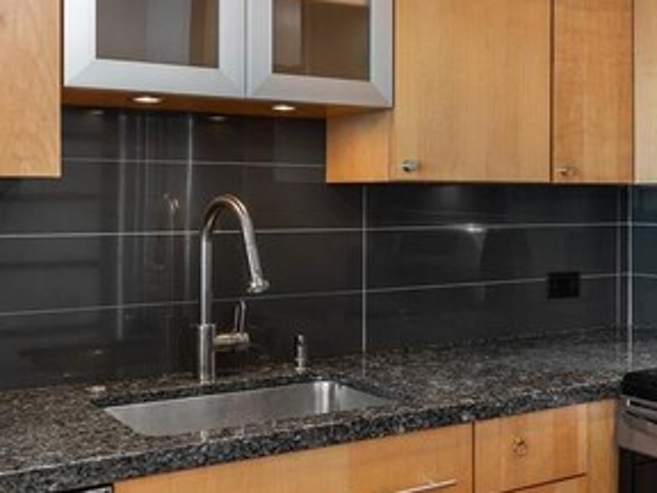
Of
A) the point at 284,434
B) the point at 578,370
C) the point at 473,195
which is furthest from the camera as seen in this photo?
the point at 473,195

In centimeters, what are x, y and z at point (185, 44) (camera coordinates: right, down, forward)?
(-28, -40, 196)

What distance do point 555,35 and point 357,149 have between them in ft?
1.98

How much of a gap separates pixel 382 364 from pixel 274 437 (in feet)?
2.19

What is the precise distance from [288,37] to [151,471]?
0.93 m

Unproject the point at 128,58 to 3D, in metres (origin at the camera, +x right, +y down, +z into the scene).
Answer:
(-0.37, -0.36, 1.91)

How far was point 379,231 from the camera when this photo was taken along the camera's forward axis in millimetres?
2499

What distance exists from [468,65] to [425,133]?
21 cm

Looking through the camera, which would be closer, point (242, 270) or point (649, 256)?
point (242, 270)

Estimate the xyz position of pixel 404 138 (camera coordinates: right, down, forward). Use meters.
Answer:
(0.18, -0.25, 2.20)

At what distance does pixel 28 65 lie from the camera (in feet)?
5.99

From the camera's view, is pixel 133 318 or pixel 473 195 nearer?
pixel 133 318

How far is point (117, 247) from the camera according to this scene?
2.19 m

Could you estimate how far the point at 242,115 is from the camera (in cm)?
232

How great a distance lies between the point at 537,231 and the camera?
2.74 meters

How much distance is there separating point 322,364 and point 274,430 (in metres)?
0.64

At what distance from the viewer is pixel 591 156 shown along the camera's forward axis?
246 cm

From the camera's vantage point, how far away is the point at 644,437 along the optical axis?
200 centimetres

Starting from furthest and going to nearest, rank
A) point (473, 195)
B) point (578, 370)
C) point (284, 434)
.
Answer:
point (473, 195), point (578, 370), point (284, 434)

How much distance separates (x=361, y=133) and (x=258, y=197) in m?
0.29

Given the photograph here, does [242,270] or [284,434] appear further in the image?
[242,270]

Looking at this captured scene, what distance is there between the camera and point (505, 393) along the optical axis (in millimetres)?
1979

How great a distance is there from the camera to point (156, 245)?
7.31 ft
